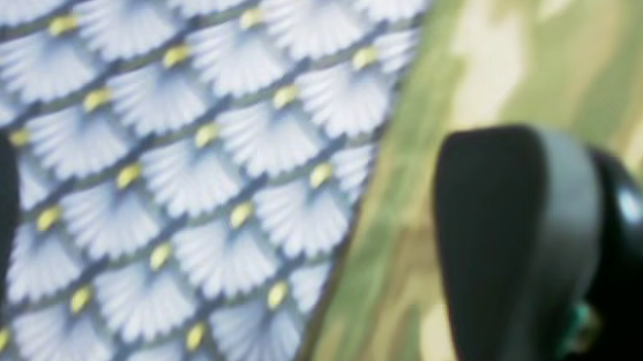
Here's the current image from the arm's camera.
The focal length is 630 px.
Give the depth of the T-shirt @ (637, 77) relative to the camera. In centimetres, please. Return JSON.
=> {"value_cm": 21.6}
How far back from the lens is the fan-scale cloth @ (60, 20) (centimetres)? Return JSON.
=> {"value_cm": 19.7}
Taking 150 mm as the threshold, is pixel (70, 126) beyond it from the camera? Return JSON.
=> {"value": true}
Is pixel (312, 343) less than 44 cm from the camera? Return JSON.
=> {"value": true}
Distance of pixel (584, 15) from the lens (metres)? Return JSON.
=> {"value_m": 0.217}
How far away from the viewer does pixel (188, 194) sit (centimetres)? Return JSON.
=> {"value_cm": 19.5}
